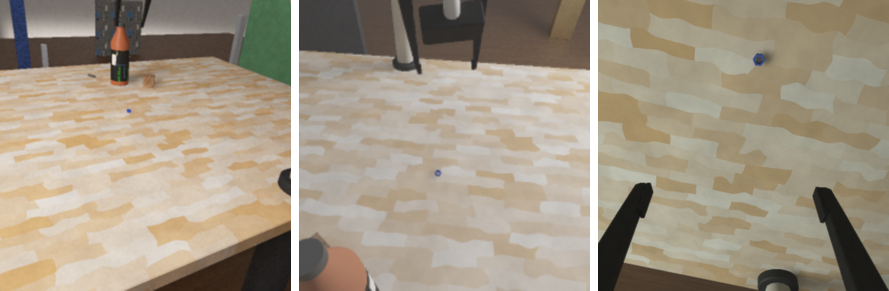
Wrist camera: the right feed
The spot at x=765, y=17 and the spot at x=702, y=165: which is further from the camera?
the spot at x=702, y=165

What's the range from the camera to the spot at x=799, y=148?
~370 millimetres

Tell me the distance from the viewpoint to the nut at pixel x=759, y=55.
~295 millimetres

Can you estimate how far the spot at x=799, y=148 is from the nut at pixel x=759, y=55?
~151 millimetres

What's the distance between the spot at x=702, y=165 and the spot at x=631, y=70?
~174 millimetres

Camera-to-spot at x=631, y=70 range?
~319 millimetres

